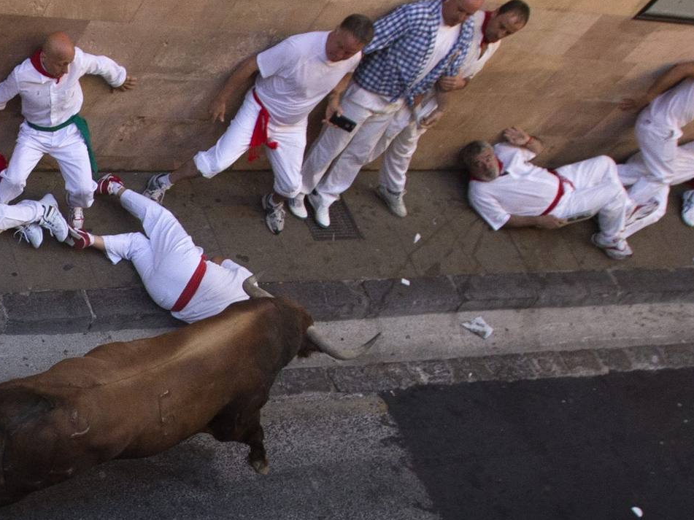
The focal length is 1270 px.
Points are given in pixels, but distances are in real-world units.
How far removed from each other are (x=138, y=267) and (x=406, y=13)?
226 centimetres

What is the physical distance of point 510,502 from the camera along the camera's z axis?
757 centimetres

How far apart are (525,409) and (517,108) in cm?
239

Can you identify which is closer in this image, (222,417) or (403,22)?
(222,417)

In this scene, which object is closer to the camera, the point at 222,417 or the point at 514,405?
the point at 222,417

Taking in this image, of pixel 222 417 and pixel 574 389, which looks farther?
pixel 574 389

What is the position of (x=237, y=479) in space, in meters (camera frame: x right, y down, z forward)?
(-0.60, 1.20, 6.95)

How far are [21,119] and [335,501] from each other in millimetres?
2996

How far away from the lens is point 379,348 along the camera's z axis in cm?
825

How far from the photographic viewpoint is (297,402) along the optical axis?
758 cm

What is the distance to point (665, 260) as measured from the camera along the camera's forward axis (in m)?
9.98

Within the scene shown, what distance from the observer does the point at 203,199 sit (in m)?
8.51

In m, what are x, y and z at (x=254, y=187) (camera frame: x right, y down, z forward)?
(-0.64, -0.51, 8.82)

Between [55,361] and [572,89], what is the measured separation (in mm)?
4437

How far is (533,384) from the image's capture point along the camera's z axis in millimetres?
8474

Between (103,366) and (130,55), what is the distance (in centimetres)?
249

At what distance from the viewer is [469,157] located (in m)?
9.40

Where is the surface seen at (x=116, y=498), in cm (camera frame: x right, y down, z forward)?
(-119, 123, 653)

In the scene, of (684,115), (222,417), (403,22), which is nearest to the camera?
(222,417)

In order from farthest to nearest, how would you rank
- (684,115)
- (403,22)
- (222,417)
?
(684,115)
(403,22)
(222,417)

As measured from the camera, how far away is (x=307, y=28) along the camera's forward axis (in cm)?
792

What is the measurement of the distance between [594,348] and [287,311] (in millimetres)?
3149

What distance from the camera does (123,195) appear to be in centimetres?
793
